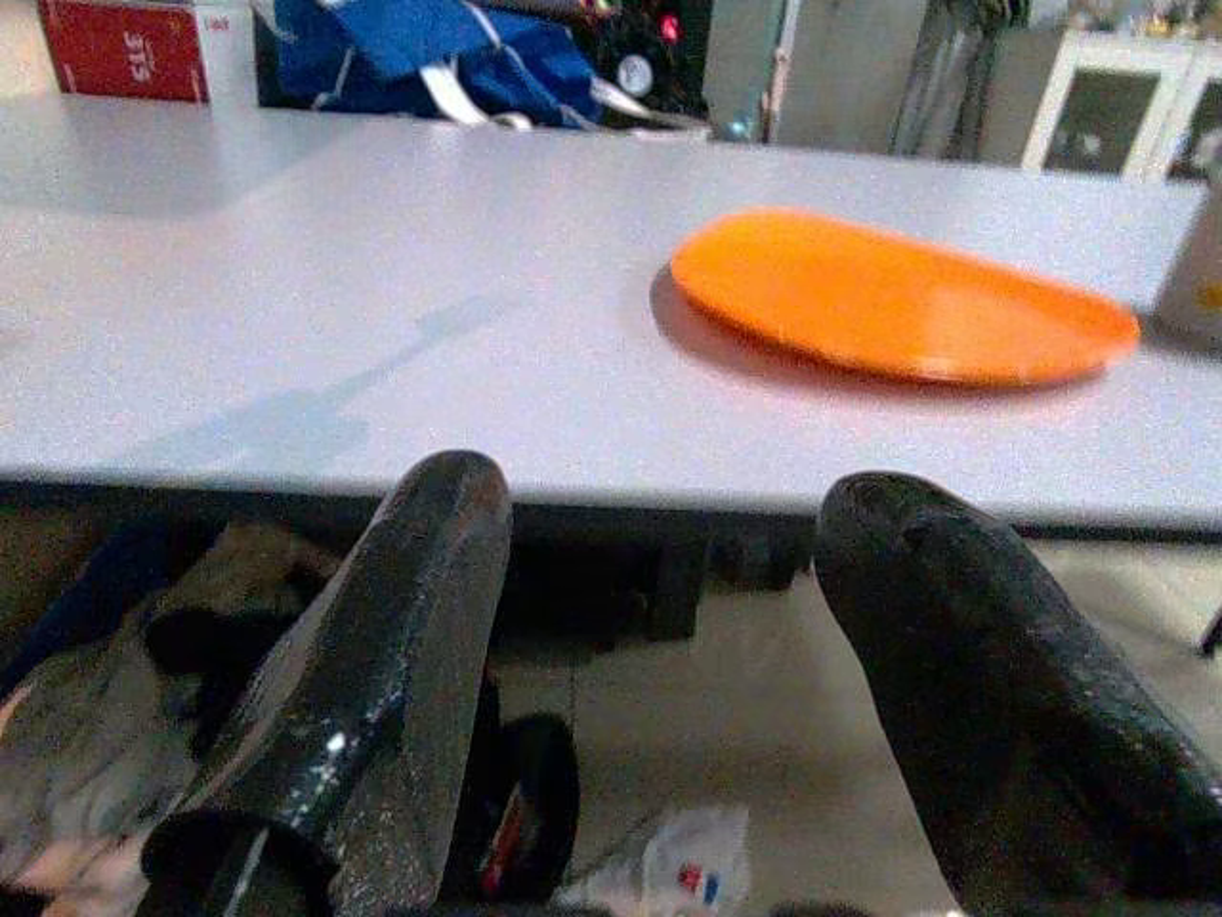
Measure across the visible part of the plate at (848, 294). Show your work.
Actual span: about 19.4 cm
Opposite edges: (680, 250), (1108, 364)
Span in the image = sqrt((1108 - 680)^2 + (364 - 250)^2) = 443 px
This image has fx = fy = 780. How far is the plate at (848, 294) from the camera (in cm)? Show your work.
Depth = focal length * actual span / span in the image = 780 * 19.4 / 443 = 34.2 cm
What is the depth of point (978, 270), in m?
0.419
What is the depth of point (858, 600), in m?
0.091
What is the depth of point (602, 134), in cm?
77.8
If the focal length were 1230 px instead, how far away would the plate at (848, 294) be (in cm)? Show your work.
Depth = focal length * actual span / span in the image = 1230 * 19.4 / 443 = 53.9 cm
